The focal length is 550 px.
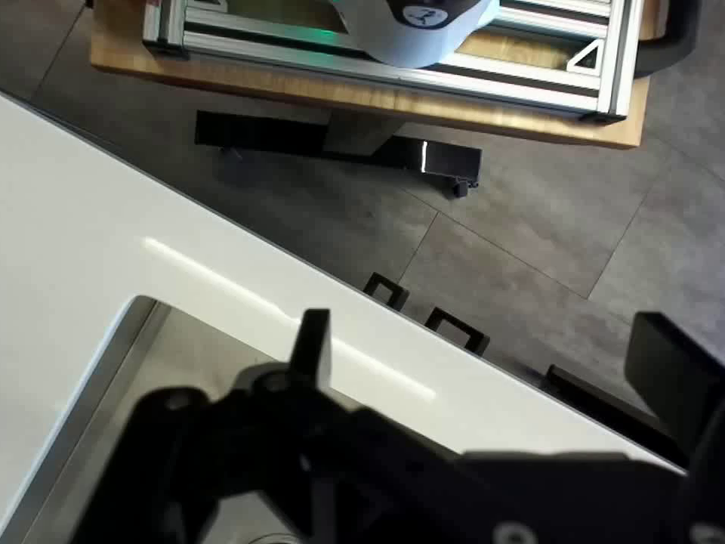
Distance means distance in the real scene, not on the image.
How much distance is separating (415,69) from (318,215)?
82.7 cm

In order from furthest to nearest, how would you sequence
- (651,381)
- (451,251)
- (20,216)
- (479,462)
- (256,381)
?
(451,251), (20,216), (651,381), (256,381), (479,462)

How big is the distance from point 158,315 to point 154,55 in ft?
0.88

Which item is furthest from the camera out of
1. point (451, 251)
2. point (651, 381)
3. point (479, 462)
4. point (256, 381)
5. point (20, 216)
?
point (451, 251)

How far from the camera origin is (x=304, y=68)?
1.882ft

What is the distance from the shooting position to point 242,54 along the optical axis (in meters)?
0.56

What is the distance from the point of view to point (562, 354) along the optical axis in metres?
1.47

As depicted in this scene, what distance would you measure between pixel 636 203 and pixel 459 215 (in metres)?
0.49

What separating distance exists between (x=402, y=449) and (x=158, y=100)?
54.72 inches

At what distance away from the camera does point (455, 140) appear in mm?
1357

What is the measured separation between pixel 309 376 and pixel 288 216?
4.169 feet

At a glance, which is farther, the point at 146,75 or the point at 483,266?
the point at 483,266

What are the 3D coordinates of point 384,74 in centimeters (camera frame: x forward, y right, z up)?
(57.2, 2.2, 20.4)

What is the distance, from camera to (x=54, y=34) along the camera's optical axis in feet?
4.22

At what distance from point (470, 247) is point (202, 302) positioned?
3.436ft

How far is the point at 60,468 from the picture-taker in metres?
0.59

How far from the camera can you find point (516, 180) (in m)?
1.43

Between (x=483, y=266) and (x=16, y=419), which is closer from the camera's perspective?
(x=16, y=419)

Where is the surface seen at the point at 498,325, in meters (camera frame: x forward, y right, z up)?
(1.449, 0.358, -0.140)

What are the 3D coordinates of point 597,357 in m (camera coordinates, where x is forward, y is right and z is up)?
(1.486, 0.636, -0.230)

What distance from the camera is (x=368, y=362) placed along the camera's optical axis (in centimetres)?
48.8

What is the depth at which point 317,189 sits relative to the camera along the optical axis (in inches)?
54.07

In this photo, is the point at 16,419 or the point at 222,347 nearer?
the point at 16,419
